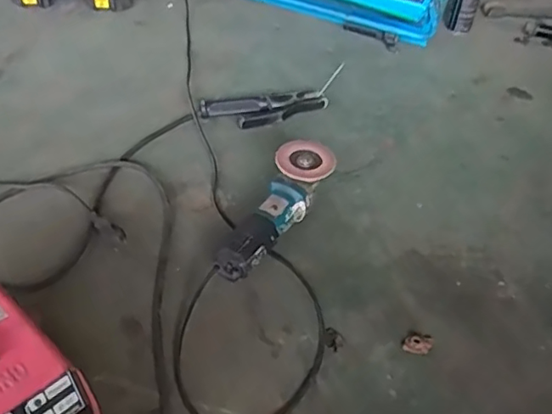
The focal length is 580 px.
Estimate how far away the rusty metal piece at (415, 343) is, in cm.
81.9
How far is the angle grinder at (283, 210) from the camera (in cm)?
93.4
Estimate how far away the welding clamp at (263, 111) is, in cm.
118.5
